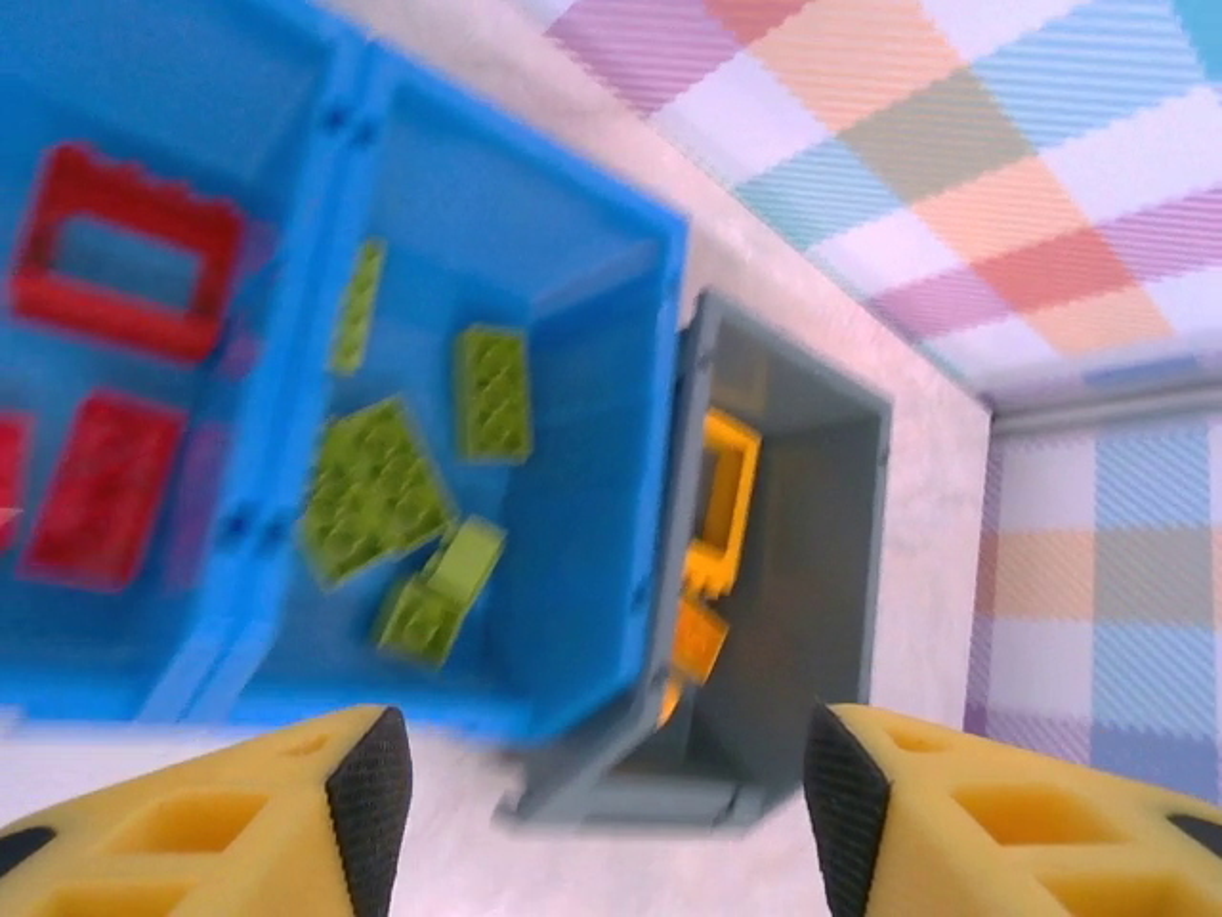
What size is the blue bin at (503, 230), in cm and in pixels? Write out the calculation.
True size ≈ 23.6 cm
Edges: (408, 717), (562, 149)
Size in pixels = √((562 - 408)² + (717 - 149)²) = 589 px
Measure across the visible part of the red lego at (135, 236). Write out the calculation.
True size ≈ 6.3 cm
Edges: (106, 340), (151, 180)
Size in pixels = √((151 - 106)² + (340 - 180)²) = 166 px
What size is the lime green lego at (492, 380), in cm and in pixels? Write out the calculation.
True size ≈ 6.6 cm
Edges: (491, 327), (495, 458)
Size in pixels = √((495 - 491)² + (458 - 327)²) = 131 px
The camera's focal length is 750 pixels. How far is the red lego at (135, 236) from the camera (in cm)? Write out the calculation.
Distance from the camera = focal length × true size / size in pixels = 750 × 6.3 / 166 = 28.5 cm
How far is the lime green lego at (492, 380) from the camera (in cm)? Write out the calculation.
Distance from the camera = focal length × true size / size in pixels = 750 × 6.6 / 131 = 37.8 cm
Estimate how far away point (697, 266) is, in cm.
50.6
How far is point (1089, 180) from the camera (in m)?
0.48
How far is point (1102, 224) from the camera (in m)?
0.51
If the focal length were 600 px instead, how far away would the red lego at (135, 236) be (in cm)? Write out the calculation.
Distance from the camera = focal length × true size / size in pixels = 600 × 6.3 / 166 = 22.8 cm
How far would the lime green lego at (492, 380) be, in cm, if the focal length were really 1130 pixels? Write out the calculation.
Distance from the camera = focal length × true size / size in pixels = 1130 × 6.6 / 131 = 56.9 cm
